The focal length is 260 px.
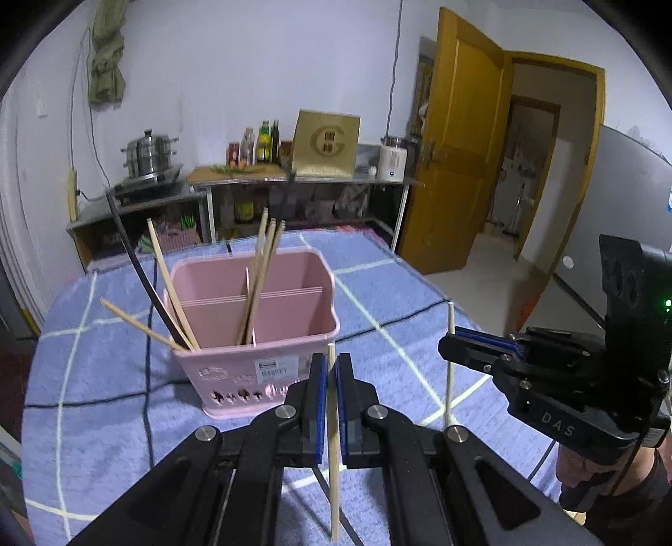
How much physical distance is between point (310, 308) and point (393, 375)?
0.480 ft

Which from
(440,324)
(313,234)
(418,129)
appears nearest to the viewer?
(440,324)

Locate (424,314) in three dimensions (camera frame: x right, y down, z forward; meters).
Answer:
(0.151, 0.034, 0.406)

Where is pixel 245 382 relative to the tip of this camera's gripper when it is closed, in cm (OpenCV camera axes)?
(-7.9, 4.6, 8.6)

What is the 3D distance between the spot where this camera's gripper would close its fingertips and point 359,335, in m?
0.233

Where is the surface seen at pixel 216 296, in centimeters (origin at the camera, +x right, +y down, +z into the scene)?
(-12.4, 0.3, 25.4)

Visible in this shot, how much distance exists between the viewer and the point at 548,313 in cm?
84.0

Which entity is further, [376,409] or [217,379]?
[217,379]

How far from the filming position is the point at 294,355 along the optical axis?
210 mm

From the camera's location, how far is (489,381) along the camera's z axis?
30.4 centimetres

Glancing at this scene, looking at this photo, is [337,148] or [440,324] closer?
[440,324]

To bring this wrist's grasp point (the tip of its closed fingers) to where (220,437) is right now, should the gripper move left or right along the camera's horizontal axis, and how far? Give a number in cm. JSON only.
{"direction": "left", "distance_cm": 3.4}

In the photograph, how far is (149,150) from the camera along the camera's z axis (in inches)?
31.80

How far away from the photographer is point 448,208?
157.5 cm

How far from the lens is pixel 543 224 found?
2.085m

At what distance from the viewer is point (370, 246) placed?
58.8 cm

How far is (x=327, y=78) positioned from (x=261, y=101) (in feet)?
1.381

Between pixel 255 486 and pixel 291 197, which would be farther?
pixel 291 197

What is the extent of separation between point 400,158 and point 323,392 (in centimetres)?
132.5

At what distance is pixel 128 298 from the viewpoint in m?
0.350

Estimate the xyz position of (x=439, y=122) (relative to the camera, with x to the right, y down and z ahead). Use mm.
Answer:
(610, -989, 1149)

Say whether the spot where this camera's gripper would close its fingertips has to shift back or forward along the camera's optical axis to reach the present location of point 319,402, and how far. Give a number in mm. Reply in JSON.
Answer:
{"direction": "back", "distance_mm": 45}

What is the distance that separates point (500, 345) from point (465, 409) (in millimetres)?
181

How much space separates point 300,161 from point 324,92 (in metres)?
0.631

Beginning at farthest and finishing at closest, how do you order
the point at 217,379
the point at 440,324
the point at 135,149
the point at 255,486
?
1. the point at 135,149
2. the point at 440,324
3. the point at 217,379
4. the point at 255,486

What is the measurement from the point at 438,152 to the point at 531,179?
9.571 ft

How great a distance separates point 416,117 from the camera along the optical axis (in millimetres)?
1443
